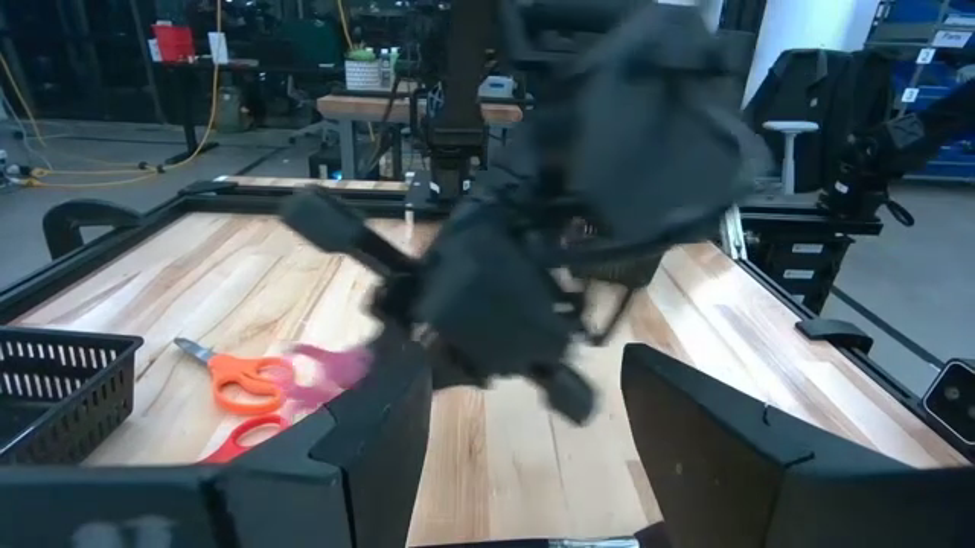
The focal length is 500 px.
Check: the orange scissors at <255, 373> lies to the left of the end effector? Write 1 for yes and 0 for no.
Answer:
1
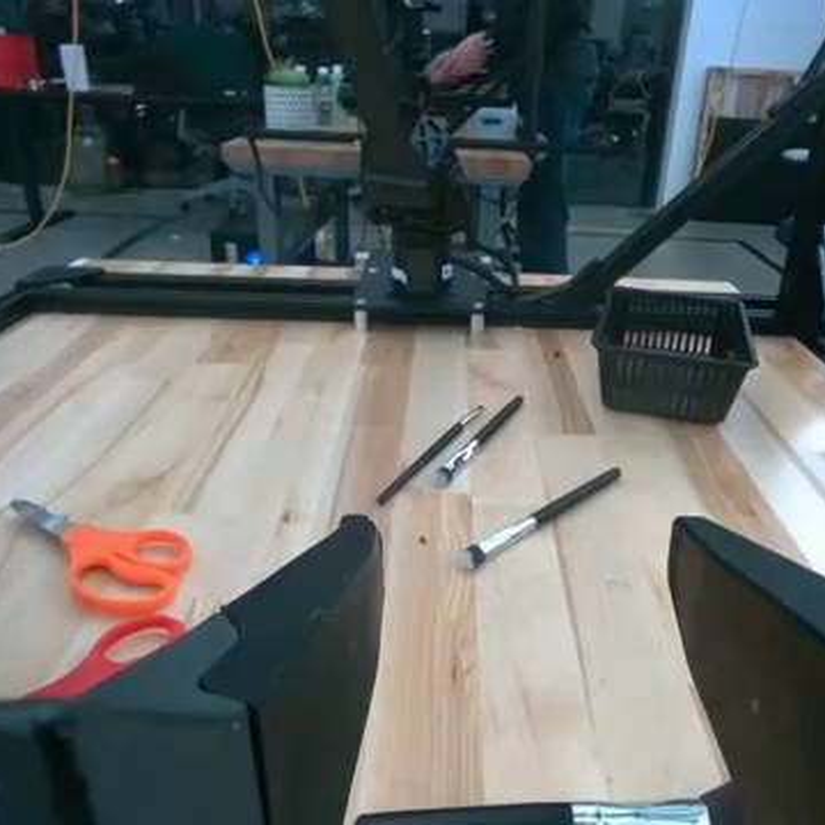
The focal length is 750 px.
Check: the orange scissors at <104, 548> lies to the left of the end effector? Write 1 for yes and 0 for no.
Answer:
1
